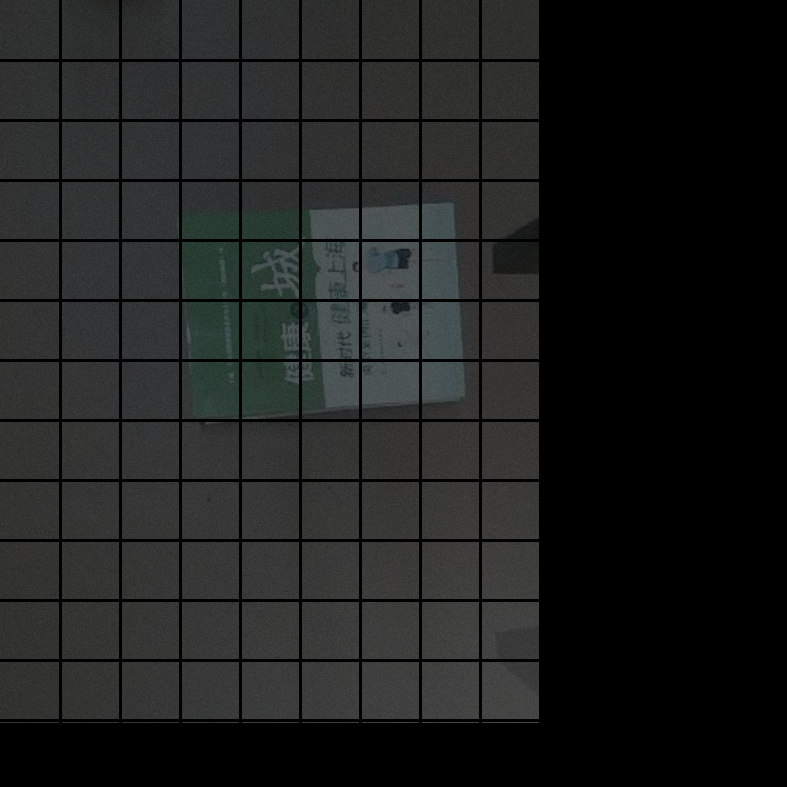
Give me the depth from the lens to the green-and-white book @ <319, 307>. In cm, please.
Around 52.4 cm.
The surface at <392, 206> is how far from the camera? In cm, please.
Around 53.8 cm.
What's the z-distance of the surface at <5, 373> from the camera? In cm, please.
Around 54.2 cm.
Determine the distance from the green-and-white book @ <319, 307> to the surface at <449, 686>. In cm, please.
Around 37.9 cm.
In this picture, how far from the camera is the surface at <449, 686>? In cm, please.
Around 54.3 cm.
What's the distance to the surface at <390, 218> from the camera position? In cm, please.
Around 53.7 cm.
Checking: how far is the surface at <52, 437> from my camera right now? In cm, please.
Around 53.9 cm.
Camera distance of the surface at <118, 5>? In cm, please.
Around 57.9 cm.
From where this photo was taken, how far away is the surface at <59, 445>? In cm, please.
Around 53.9 cm.
